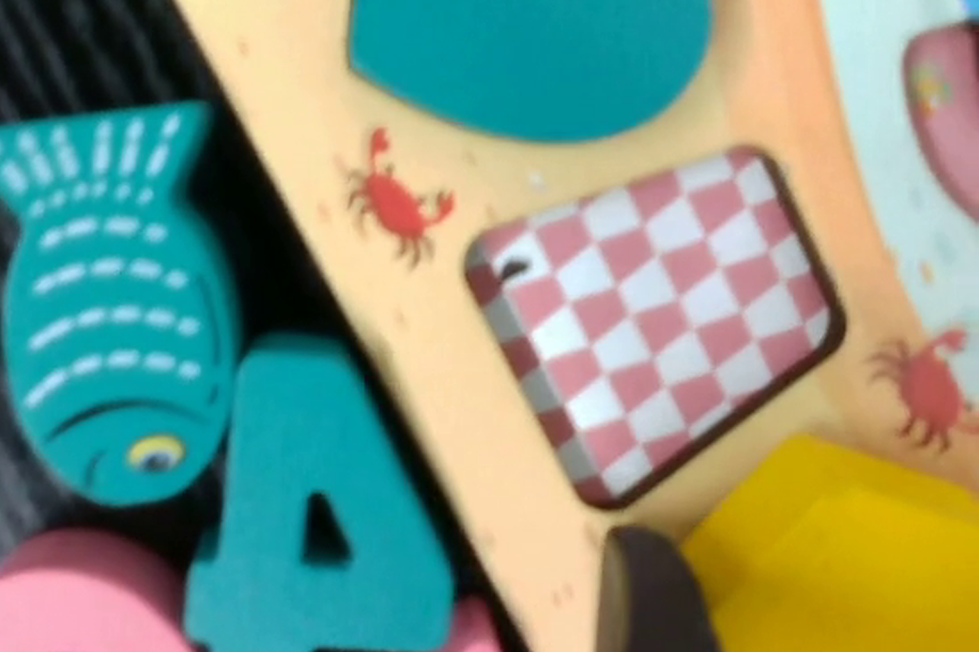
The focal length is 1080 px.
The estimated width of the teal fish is 2.3cm.
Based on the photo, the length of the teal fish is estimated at 3.9cm.
